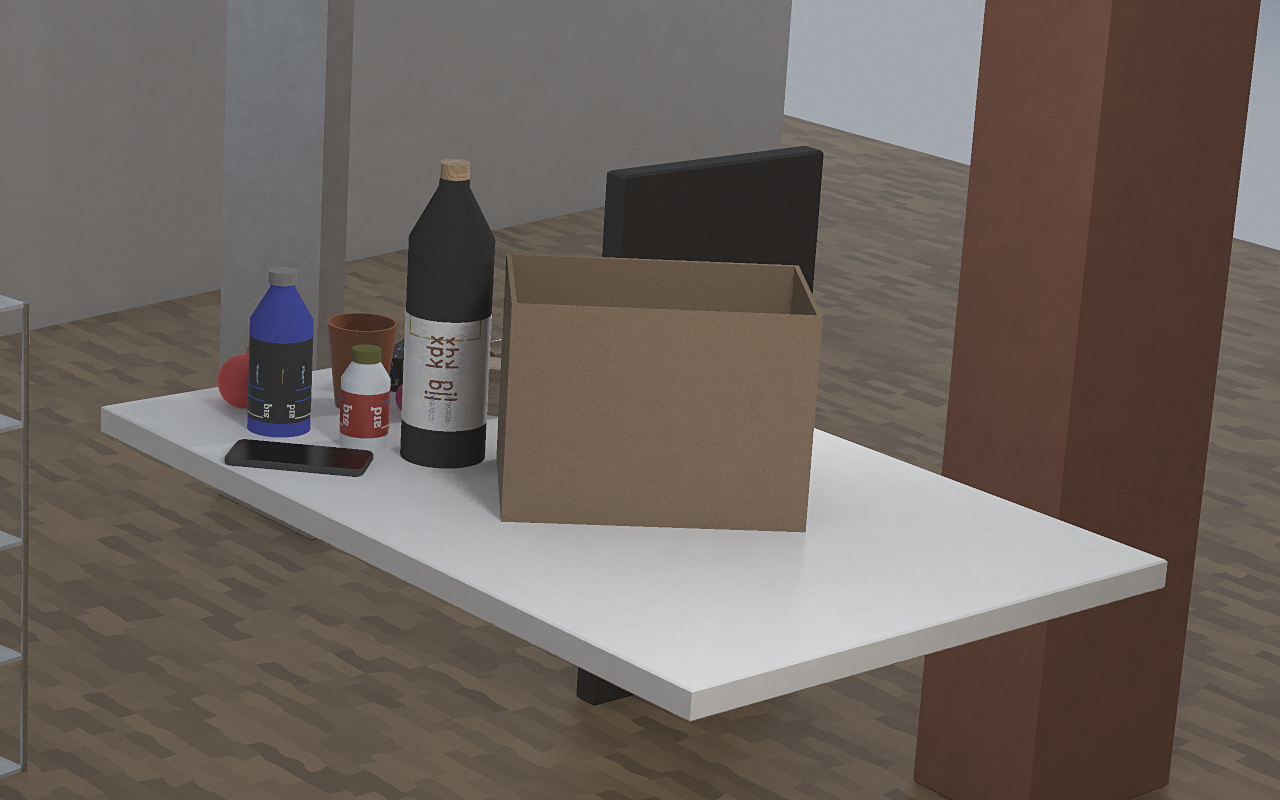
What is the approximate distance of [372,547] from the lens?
296.7 cm

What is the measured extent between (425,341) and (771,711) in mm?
1775

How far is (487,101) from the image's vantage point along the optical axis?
7.551m

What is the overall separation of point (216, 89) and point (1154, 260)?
10.163 feet

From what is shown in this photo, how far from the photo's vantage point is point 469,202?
312.8cm

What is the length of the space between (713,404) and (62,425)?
3170mm

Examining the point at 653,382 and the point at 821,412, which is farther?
the point at 821,412

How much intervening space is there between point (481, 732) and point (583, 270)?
161.1 cm

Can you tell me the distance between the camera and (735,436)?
302.0 centimetres

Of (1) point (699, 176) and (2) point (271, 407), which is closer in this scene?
(2) point (271, 407)

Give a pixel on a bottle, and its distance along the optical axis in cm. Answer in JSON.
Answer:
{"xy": [280, 360], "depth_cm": 322.0}

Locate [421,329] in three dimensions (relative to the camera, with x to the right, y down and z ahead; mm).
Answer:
(-221, -71, 3144)

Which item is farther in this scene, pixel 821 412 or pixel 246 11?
pixel 821 412

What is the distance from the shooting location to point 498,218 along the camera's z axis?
7.683 metres

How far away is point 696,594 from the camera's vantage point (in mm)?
2865

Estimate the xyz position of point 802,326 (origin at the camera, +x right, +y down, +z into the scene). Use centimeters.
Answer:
(15.7, -7.1, 299.2)

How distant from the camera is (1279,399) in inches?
261.41

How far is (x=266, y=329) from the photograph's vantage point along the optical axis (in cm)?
321.3
